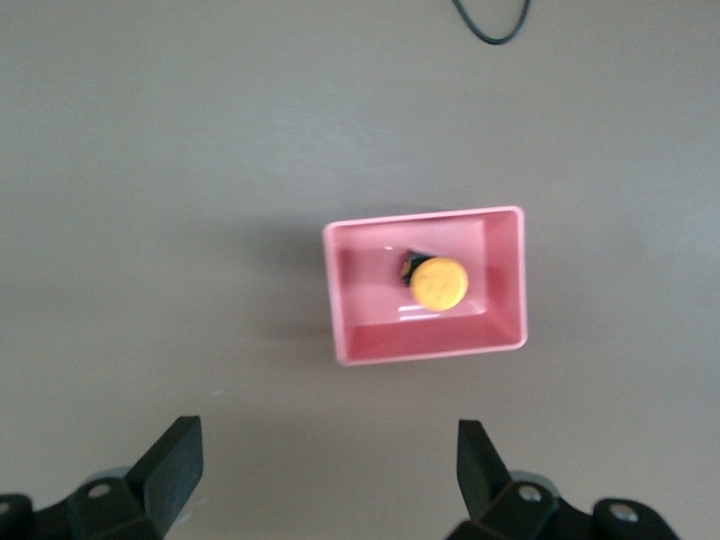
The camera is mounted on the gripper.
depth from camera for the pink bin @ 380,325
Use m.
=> Somewhere near 0.393 m.
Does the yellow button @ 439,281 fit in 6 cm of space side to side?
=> yes
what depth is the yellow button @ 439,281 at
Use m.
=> Roughly 0.311 m from the viewpoint.
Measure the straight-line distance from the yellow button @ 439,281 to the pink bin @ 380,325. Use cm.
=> My estimate is 10.0 cm.
